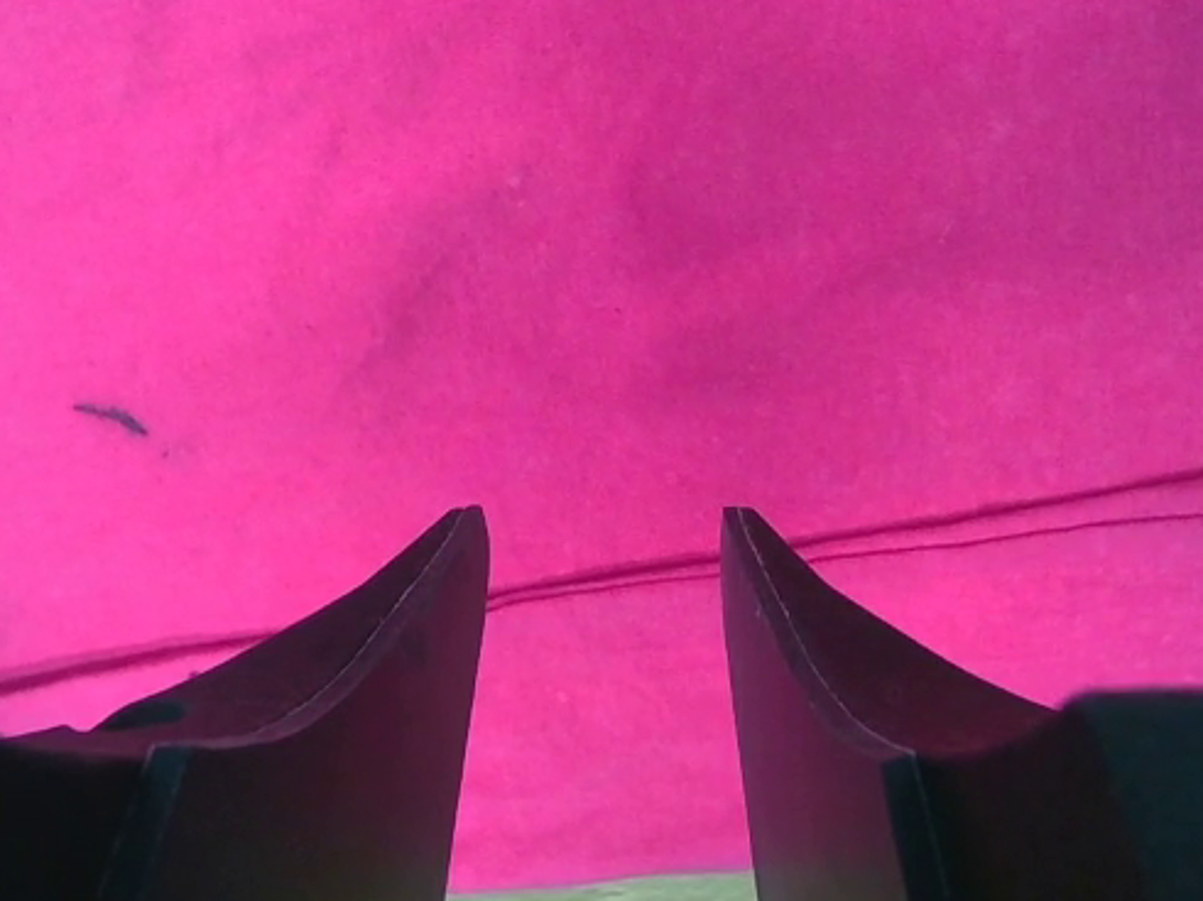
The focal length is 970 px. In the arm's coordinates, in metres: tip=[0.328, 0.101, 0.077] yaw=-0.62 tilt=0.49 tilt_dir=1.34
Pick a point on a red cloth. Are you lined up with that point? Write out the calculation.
Red cloth: pixel (596, 177)
Spot straight below the gripper: (666, 380)
Gap right in the image ~ -0.014 m
Gap up in the image ~ 0.042 m
Image right, in the arm's axes = (cos(yaw), sin(yaw)) = (cos(-0.62), sin(-0.62)) = (0.814, -0.581)
Image up, in the arm's axes = (-sin(yaw), cos(yaw)) = (0.581, 0.814)
Move = gap right * image right + gap up * image up = -0.014 * (0.814, -0.581) + 0.042 * (0.581, 0.814) = (0.013, 0.042) m
Target = tip + move = (0.328, 0.101) + (0.013, 0.042) = (0.341, 0.143) m
Distance to move = sqrt(0.013**2 + 0.042**2) = 0.044 m
Lined up (within 0.02 m)? 0.044 >= 0.02, so no
